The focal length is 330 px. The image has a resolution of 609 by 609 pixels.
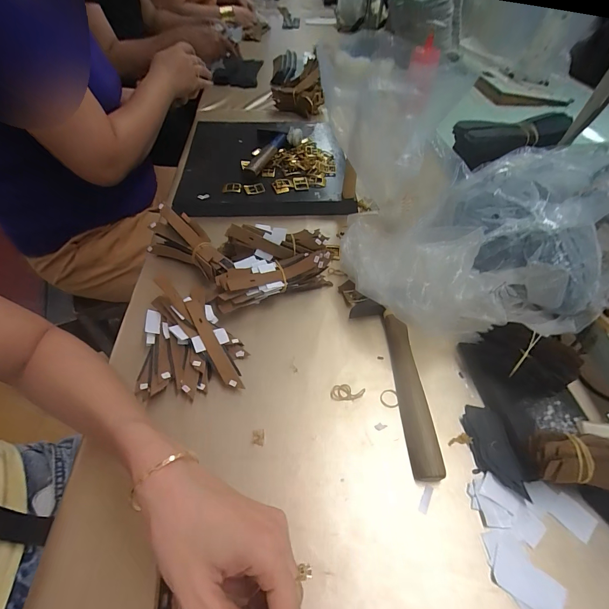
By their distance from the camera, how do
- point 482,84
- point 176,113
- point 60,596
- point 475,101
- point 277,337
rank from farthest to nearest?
point 176,113, point 482,84, point 475,101, point 277,337, point 60,596

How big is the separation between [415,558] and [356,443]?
0.10 meters

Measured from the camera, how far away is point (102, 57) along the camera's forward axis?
643 millimetres

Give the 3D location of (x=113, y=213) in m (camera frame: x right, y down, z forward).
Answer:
(-0.346, -0.165, 0.604)

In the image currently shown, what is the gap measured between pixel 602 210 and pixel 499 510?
0.31 metres

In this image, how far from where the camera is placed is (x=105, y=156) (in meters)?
0.52

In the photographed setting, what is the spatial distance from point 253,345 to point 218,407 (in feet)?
0.26

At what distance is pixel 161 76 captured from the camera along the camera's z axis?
24.83 inches

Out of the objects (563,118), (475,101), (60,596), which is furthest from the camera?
(475,101)

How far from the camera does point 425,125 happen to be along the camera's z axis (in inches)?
17.01

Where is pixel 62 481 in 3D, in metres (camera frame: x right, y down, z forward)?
(-0.265, 0.194, 0.364)

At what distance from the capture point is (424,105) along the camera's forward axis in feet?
1.39

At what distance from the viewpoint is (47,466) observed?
0.37 m

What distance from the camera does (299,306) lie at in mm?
426

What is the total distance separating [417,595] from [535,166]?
1.573 ft

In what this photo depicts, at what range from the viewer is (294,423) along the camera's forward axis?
334 mm

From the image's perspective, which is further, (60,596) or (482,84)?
(482,84)

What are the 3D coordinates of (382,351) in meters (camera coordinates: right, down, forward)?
(0.091, 0.055, 0.388)

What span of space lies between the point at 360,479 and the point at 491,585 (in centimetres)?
11.9

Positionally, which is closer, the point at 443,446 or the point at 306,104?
the point at 443,446

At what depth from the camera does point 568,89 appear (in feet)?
2.75

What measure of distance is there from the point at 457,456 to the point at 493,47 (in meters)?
0.97

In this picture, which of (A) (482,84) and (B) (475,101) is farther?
(A) (482,84)
